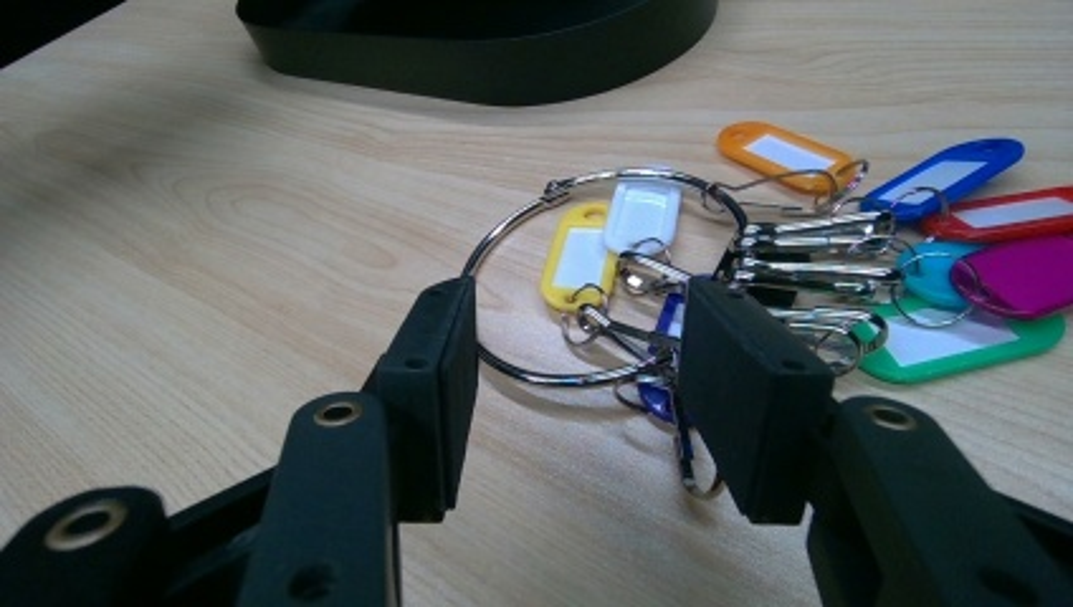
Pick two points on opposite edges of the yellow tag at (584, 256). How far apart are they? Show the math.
Real size ≈ 2.0 cm
Edge pixels: (547, 256), (613, 256)
Size in the image = 613 − 547 = 66 px
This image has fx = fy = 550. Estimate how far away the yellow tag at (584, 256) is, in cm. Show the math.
Depth = focal length × real size / size in the image = 550 × 2.0 / 66 = 16.7 cm
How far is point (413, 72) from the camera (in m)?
0.257
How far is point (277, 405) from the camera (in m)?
0.164
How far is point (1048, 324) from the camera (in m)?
0.127
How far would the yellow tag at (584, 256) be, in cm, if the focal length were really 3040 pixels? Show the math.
Depth = focal length × real size / size in the image = 3040 × 2.0 / 66 = 92.1 cm
